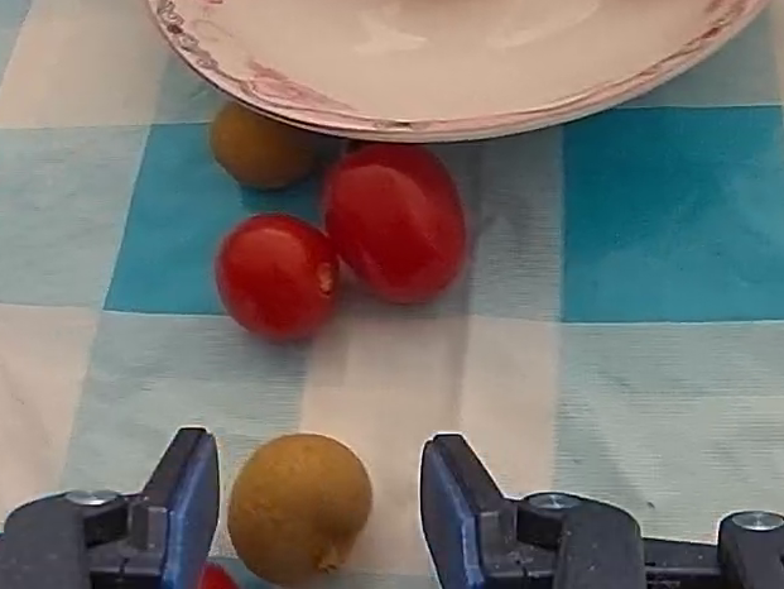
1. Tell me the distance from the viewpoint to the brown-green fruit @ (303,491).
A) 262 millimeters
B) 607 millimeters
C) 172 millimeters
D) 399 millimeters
C
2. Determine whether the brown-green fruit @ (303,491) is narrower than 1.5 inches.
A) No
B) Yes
B
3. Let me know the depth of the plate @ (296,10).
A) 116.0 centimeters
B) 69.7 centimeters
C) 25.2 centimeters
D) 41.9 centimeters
C
